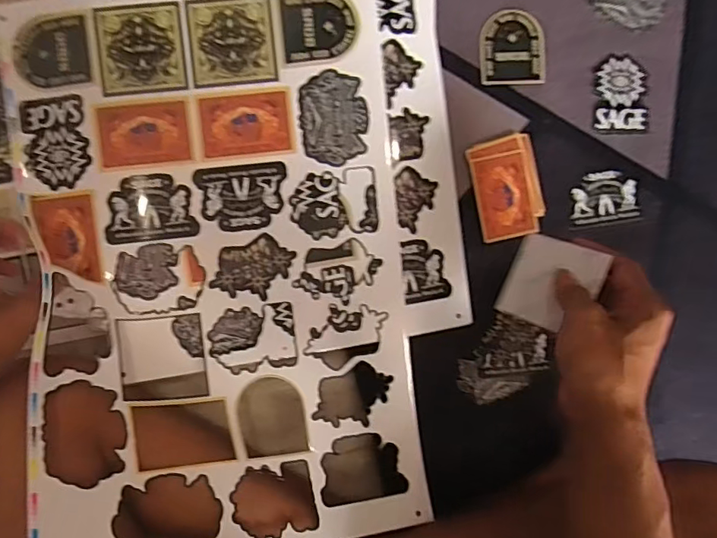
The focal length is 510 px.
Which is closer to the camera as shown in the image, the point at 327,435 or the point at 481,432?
the point at 327,435

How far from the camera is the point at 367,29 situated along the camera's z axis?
1.546 feet

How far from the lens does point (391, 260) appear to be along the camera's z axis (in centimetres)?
46.7

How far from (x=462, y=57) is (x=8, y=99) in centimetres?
41.2

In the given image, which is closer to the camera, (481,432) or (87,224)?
(87,224)

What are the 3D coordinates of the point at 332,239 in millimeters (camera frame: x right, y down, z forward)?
(-27, -23, 456)

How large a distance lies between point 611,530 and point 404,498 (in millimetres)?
161

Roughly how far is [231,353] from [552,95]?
15.52 inches

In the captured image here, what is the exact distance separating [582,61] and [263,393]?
1.457 ft

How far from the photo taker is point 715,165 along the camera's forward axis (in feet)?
1.868

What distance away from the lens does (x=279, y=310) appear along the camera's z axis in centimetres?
44.4

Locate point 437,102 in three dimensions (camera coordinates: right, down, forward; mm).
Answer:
(63, -142, 487)

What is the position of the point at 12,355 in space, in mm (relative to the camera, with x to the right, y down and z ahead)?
(-245, 61, 320)

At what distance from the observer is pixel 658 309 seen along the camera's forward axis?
0.393 metres

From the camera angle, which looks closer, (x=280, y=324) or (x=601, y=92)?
(x=280, y=324)

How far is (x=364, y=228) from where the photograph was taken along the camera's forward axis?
1.524 ft

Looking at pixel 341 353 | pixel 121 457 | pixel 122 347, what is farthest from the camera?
pixel 341 353

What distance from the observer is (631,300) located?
0.403 metres

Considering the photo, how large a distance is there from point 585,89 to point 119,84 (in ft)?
1.430

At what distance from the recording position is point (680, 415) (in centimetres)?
58.3

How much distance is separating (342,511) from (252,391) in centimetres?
13.9

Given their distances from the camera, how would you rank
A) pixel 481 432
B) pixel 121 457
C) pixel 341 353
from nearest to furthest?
pixel 121 457 → pixel 341 353 → pixel 481 432

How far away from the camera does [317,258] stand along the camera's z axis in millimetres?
454
